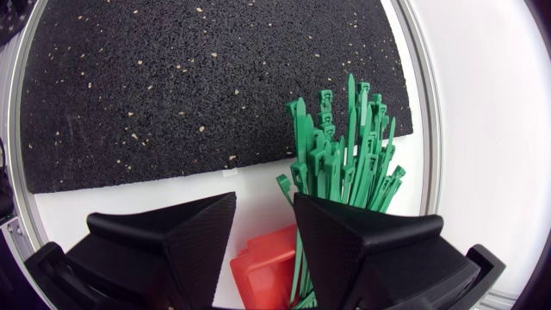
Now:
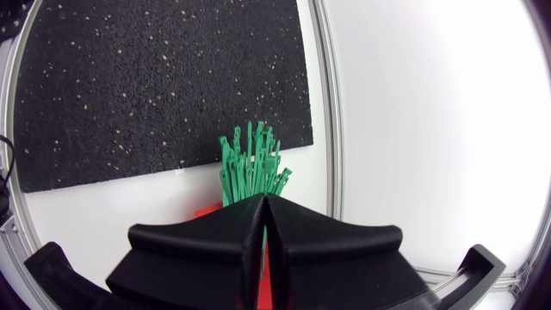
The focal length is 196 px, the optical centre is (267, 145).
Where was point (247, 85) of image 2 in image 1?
[326, 45]
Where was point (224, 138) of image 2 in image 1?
[302, 105]
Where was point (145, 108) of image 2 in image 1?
[170, 78]
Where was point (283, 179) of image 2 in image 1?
[395, 185]
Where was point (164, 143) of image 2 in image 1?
[202, 128]
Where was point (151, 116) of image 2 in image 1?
[181, 88]
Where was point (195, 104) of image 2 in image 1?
[250, 68]
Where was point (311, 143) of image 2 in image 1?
[410, 131]
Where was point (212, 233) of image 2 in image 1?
on the gripper
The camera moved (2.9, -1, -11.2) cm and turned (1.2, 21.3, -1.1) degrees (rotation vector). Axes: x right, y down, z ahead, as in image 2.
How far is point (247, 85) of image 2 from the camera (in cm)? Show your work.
Same point in image 1: (326, 45)
Lens distortion: too large to triangulate
Depth ≈ 33.7 cm
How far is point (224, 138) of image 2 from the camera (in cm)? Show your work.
Same point in image 1: (302, 105)
Lens distortion: small
Without the rotation = (302, 105) rotated by (-1.2, -21.3, 1.1) degrees = (229, 109)
Parallax in y = 109 - 138 = -29 px
Pixels from centre = 109 - 145 = -36 px
Depth = (focal length · move down - pixels from centre · move ahead) / parallax = (196 · (-1) - (-36) · (-11.2)) / (-29) = (-196 - 403.2) / (-29) = -599.2 / (-29) = 20.7 cm
